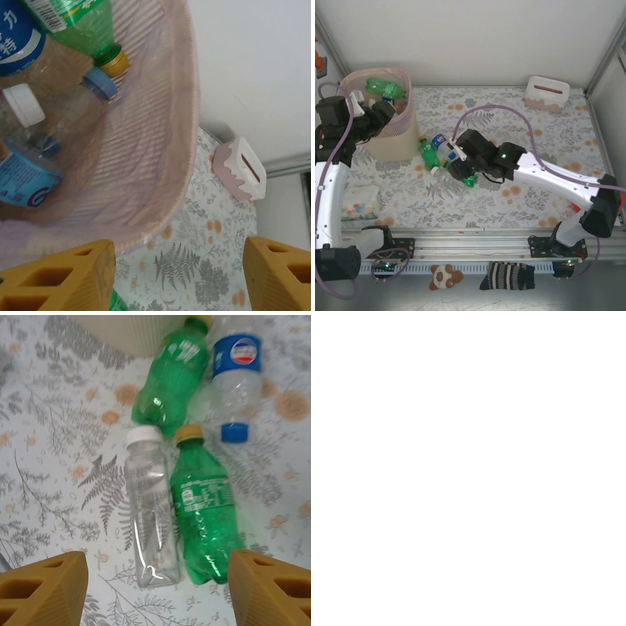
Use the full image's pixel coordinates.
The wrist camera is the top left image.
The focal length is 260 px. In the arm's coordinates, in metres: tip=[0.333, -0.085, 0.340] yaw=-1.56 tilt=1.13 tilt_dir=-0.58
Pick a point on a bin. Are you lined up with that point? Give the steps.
Bin: at (164, 163)
Spot straight below the gripper: (126, 253)
Error right in the image ≈ 0.042 m
Error up in the image ≈ 0.061 m
Image right, in the arm's axes = (cos(yaw), sin(yaw)) = (cos(-1.56), sin(-1.56)) = (0.011, -1.000)
Image up, in the arm's axes = (-sin(yaw), cos(yaw)) = (1.000, 0.011)
Move = error right × image right + error up × image up = 0.042 × (0.011, -1.000) + 0.061 × (1.000, 0.011) = (0.061, -0.041) m
Target = tip + move = (0.333, -0.085) + (0.061, -0.041) = (0.394, -0.126) m
Length of the move = √(0.061² + (-0.041)²) = 0.073 m
Lined up (within 0.02 m)? 0.073 ≥ 0.02, so no
